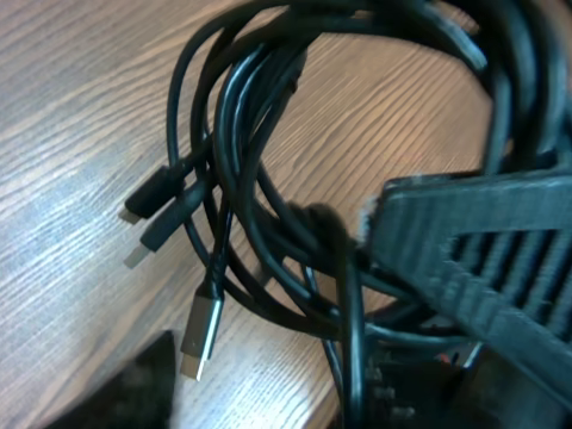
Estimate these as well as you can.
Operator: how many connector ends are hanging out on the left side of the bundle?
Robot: There are three connector ends on the left.
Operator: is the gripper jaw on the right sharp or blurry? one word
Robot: Blurry
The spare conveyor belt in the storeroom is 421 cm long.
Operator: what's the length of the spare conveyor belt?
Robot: 421 cm
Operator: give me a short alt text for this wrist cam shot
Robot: A black gripper at a coiled bundle of black cables over a wood-grain surface.
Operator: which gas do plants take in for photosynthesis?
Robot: Carbon dioxide
Operator: Taking the point at (549, 343) as the closer one, how much farther is the point at (479, 141)? Report lengths in inches.
Robot: Approx. 16.8 in
